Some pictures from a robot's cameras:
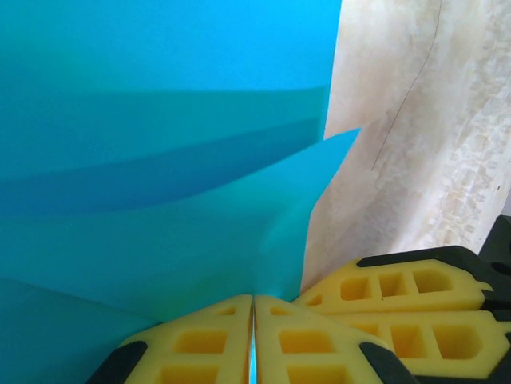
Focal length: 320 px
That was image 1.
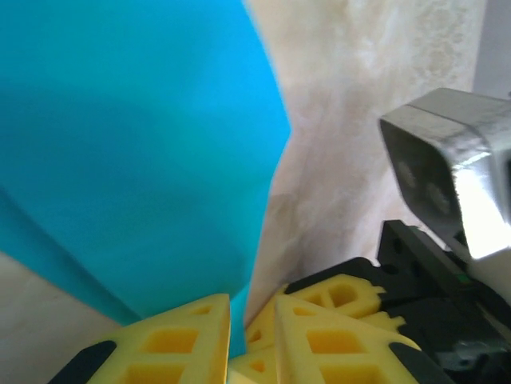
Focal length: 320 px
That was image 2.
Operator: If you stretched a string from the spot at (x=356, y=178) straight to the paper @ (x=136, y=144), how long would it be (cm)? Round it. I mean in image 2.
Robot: The distance from the spot at (x=356, y=178) to the paper @ (x=136, y=144) is 14 centimeters.
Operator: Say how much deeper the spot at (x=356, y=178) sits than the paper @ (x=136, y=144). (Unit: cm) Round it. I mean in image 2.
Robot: The depth of the spot at (x=356, y=178) exceeds that of the paper @ (x=136, y=144) by 11 centimeters.
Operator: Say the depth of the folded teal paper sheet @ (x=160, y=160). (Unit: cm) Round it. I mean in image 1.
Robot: From the lens, the folded teal paper sheet @ (x=160, y=160) is about 6 centimeters away.
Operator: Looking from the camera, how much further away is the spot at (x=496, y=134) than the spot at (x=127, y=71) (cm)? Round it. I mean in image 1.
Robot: The additional distance from the camera to the spot at (x=496, y=134), beyond the spot at (x=127, y=71), is 20 centimeters.
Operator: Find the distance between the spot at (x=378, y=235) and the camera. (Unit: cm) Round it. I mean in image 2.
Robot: The picture puts the spot at (x=378, y=235) at a depth of 23 centimeters.
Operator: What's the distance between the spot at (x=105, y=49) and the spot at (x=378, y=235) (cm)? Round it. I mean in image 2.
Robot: The vector from the spot at (x=105, y=49) to the spot at (x=378, y=235) has a length of 22 centimeters.
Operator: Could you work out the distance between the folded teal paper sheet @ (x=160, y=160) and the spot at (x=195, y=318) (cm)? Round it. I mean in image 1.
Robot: The direct distance between the folded teal paper sheet @ (x=160, y=160) and the spot at (x=195, y=318) works out to 4 centimeters.
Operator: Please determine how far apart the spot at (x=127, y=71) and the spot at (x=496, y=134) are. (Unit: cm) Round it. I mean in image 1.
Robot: The straight-line distance between the spot at (x=127, y=71) and the spot at (x=496, y=134) is 30 centimeters.
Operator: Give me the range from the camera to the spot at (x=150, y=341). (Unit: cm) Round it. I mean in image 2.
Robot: The camera sees the spot at (x=150, y=341) at a depth of 7 centimeters.
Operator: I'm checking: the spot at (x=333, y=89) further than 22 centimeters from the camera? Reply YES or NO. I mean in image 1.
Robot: NO.
